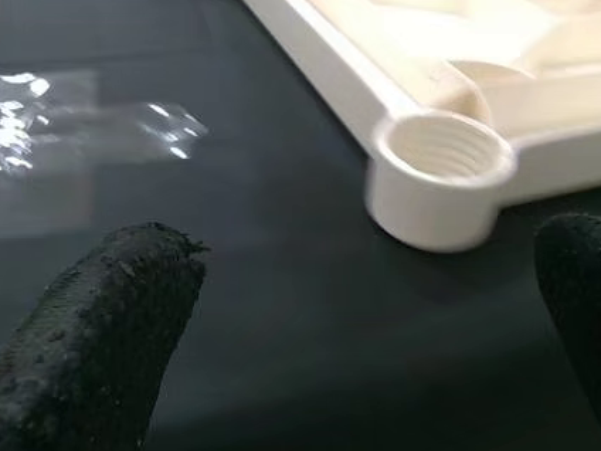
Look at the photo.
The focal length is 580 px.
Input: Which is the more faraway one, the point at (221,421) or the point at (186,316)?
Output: point at (221,421)
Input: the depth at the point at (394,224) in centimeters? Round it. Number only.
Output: 25
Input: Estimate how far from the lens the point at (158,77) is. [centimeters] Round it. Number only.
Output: 36
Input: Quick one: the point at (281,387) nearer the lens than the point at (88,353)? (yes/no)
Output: No
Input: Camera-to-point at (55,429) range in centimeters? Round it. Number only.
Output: 6
